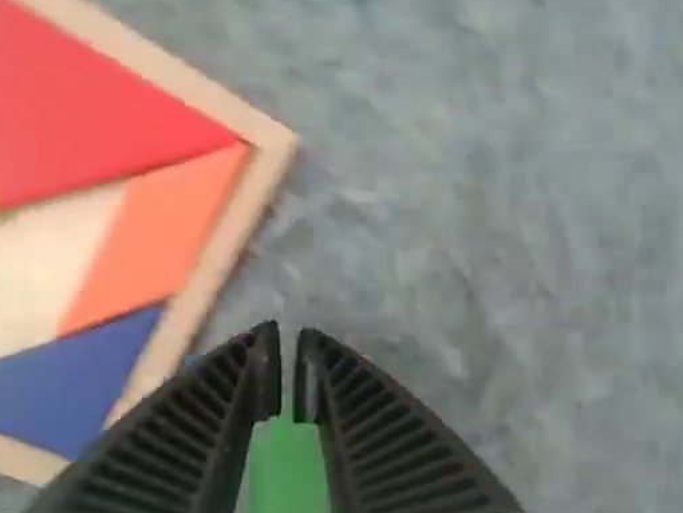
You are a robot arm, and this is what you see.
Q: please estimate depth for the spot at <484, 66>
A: 22.0 cm
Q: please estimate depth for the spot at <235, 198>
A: 18.4 cm
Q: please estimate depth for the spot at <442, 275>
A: 22.3 cm
